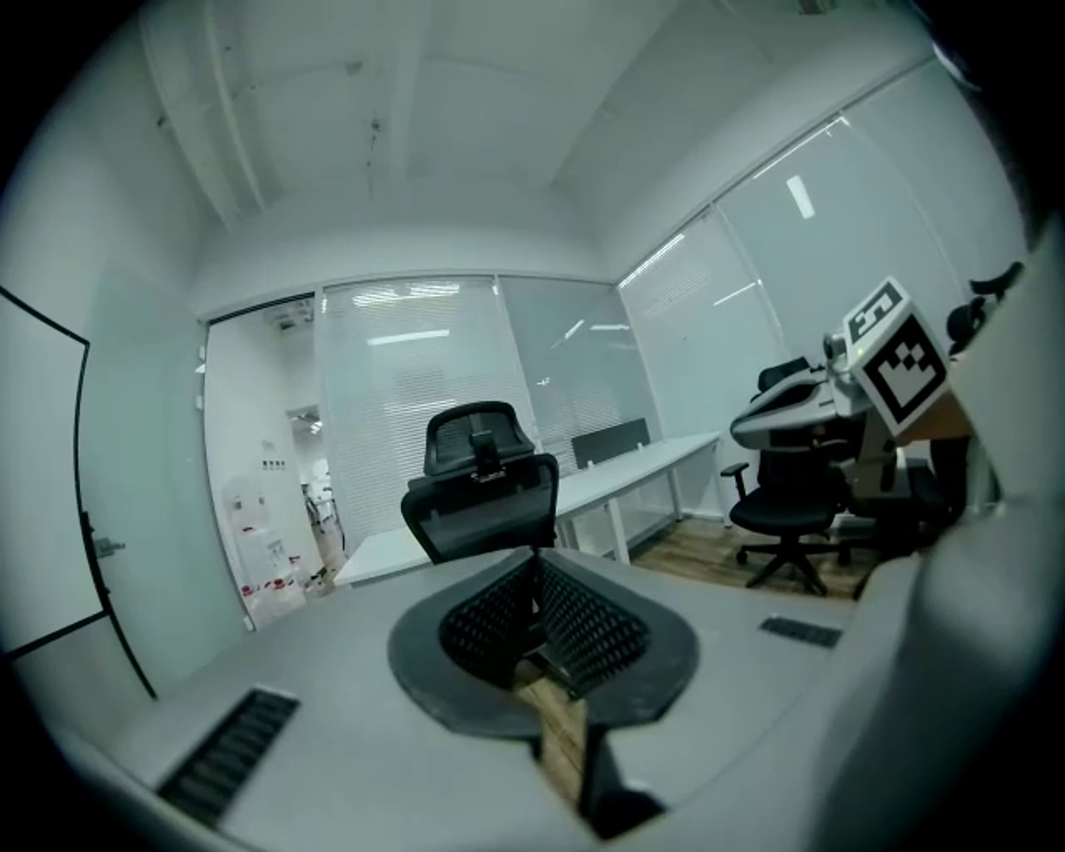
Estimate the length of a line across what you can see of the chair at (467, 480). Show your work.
Physical span ≈ 49.3 cm
Endpoints: (408, 489), (558, 468)
Apparent span = √((558 - 408)² + (489 - 468)²) = 151 px
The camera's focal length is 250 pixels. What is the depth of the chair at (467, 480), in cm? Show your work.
Distance from the camera = focal length · physical span / apparent span = 250 · 49.3 / 151 = 81.6 cm
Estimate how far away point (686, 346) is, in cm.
192.5
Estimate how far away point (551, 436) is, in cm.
185.2
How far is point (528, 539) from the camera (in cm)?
89.0
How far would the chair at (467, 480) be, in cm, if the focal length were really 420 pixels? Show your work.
Distance from the camera = focal length · physical span / apparent span = 420 · 49.3 / 151 = 137.1 cm
